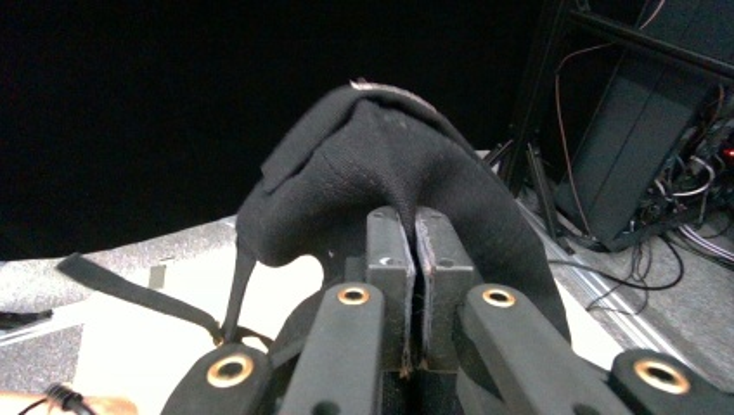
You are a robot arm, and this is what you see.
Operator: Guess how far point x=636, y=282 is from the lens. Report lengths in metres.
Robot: Roughly 1.316 metres from the viewpoint.
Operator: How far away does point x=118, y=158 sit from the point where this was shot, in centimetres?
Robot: The camera is 102.7 centimetres from point x=118, y=158.
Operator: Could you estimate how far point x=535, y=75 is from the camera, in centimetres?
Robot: Estimated at 125.9 centimetres.
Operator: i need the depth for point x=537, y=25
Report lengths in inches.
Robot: It's roughly 48.0 inches from the lens.
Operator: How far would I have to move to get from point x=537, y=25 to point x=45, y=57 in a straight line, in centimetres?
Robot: Roughly 135.5 centimetres in a straight line.
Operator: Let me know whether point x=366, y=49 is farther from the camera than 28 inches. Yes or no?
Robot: yes
